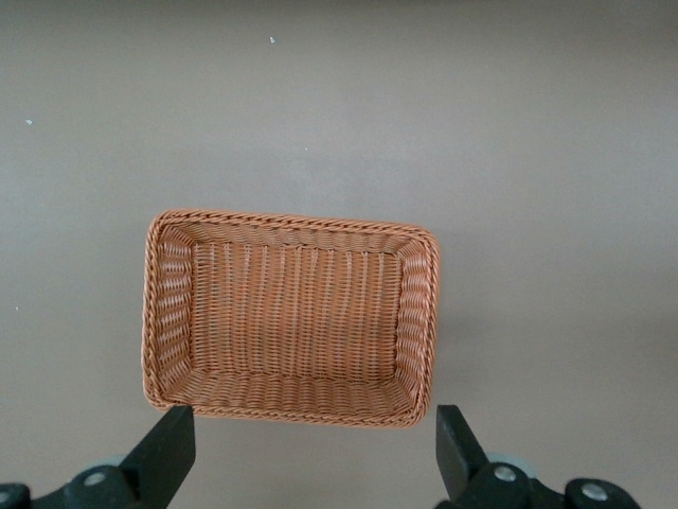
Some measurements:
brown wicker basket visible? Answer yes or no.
Yes.
